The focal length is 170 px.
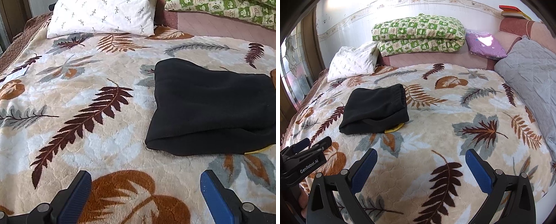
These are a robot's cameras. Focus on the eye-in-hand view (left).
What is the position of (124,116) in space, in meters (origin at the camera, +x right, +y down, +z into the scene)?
(-0.020, 0.006, 0.260)

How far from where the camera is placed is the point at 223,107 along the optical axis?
0.631ft

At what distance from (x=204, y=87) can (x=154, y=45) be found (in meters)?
0.295

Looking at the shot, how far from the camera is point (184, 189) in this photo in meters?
0.171

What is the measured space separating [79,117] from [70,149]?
6.3cm

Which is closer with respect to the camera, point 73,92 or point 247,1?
point 73,92

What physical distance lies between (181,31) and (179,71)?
16.73 inches

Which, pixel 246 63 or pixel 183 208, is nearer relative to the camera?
pixel 183 208

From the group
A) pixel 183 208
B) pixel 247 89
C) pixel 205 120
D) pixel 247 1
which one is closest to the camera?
pixel 183 208

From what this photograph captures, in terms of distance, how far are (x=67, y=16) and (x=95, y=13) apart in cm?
10.9

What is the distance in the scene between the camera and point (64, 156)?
0.672 feet

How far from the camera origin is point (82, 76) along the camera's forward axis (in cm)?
35.0

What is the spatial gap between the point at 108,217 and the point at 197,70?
22.6cm

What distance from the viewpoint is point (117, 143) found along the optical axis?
0.735 feet

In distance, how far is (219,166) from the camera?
0.627ft

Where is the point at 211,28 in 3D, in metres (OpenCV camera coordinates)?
(0.260, -0.309, 0.536)

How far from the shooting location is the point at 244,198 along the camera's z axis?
153 mm

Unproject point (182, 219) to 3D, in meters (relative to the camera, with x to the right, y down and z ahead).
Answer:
(0.045, 0.108, 0.146)

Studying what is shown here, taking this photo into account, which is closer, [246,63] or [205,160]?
[205,160]

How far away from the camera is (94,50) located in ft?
1.525

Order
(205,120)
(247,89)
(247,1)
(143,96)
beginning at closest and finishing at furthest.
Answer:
(205,120), (247,89), (143,96), (247,1)

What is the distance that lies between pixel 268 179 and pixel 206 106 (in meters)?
0.133

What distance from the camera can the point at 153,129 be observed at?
20.7 cm
